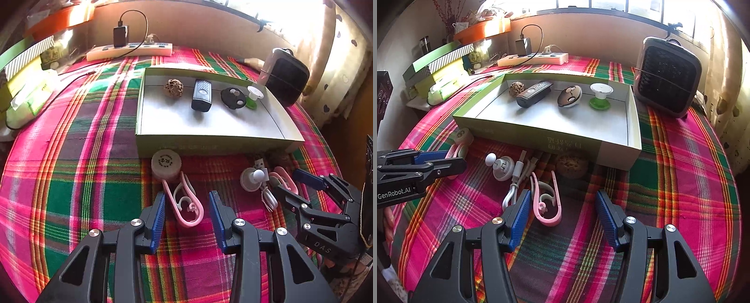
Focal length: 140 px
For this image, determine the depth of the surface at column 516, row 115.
8.0 in

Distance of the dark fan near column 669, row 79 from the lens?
6.3 in

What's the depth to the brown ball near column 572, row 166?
4.7 in

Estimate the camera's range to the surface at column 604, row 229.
3.4 in

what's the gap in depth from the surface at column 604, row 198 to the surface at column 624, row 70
10.1 in

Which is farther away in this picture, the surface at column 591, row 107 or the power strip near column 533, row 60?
The power strip near column 533, row 60

